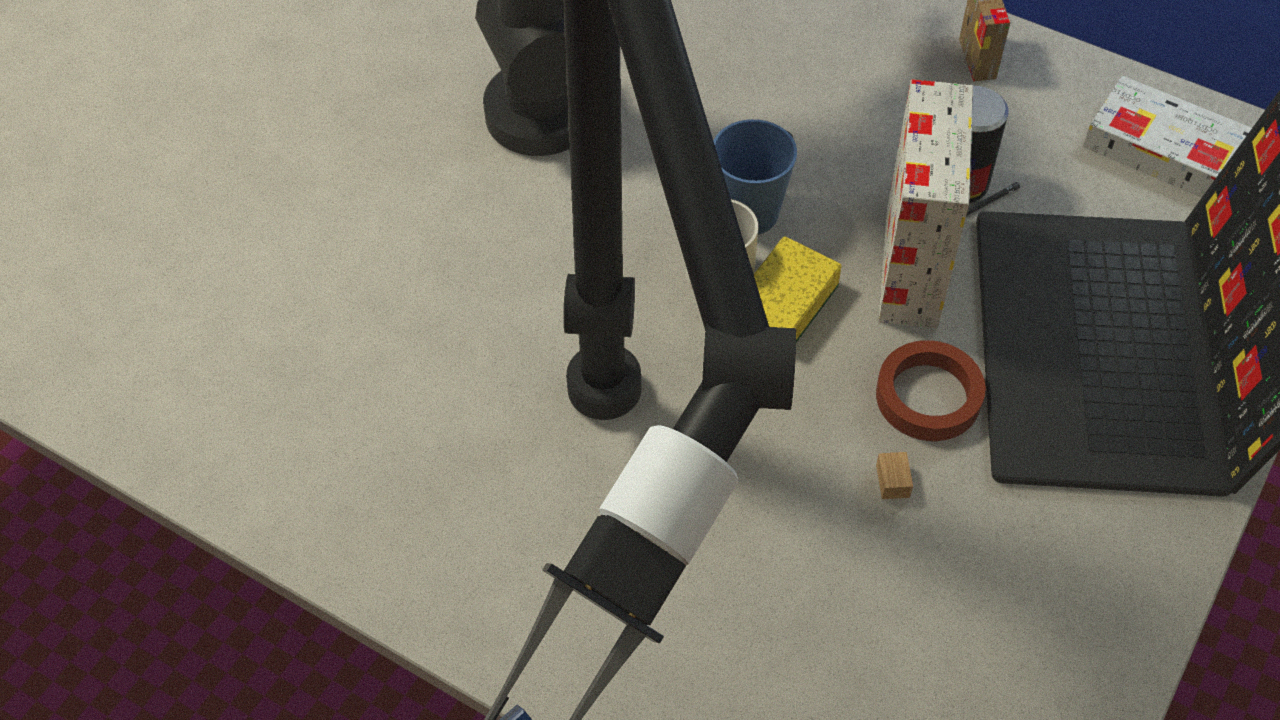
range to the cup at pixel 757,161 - 1.7 meters
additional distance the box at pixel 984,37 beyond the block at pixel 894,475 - 0.3 meters
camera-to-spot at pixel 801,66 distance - 1.8 meters
